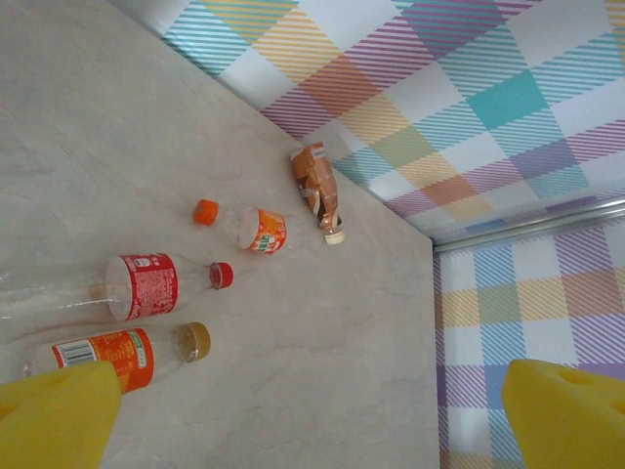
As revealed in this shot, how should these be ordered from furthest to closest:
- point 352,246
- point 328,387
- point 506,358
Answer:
point 506,358, point 352,246, point 328,387

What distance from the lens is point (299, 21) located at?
1.550 feet

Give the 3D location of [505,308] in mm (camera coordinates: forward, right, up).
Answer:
(843, 439, -160)

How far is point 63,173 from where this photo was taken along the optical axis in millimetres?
378

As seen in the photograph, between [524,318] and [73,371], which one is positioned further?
[524,318]

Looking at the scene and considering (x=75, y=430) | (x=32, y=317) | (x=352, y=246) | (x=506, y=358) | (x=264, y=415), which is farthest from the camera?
(x=506, y=358)

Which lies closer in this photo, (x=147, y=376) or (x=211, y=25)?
(x=147, y=376)

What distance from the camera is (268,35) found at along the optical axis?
1.617 feet

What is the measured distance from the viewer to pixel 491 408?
0.79 meters

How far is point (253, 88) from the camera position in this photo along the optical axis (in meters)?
0.58

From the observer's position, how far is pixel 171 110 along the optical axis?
48.7 centimetres

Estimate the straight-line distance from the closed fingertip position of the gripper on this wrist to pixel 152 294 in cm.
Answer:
29.9

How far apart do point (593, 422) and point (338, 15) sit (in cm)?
49.5

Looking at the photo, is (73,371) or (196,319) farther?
(196,319)

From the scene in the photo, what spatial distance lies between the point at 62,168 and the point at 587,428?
1.440 feet

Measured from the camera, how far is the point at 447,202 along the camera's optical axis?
823 millimetres

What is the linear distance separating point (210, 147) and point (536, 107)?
0.48 metres

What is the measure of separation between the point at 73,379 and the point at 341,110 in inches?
22.90

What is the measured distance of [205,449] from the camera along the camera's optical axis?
16.38 inches

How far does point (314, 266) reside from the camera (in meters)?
0.62

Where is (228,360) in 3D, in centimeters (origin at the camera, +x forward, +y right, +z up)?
(46.4, -9.6, -15.0)

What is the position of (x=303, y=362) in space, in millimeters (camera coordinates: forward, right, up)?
(550, -5, -181)

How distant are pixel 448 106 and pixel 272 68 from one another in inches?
10.57

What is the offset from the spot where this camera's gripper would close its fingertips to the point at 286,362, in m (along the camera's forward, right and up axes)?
(0.436, -0.029, -0.140)

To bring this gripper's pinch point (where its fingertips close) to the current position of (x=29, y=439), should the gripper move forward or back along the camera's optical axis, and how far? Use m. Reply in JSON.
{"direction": "back", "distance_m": 0.027}

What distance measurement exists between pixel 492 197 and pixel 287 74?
501mm

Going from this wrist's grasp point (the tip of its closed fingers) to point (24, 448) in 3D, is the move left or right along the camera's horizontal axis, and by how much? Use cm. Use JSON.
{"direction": "left", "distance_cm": 4.9}
